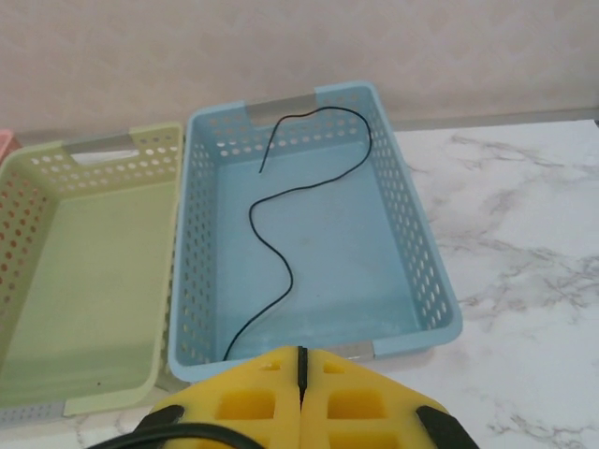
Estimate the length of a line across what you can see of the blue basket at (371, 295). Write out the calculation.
True span ≈ 21.0 cm
Opposite edges: (176, 247), (423, 211)
Span in the image = sqrt((423 - 176)^2 + (247 - 211)^2) = 250 px
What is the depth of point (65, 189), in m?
0.462
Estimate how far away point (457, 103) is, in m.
0.482
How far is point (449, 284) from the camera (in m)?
0.267
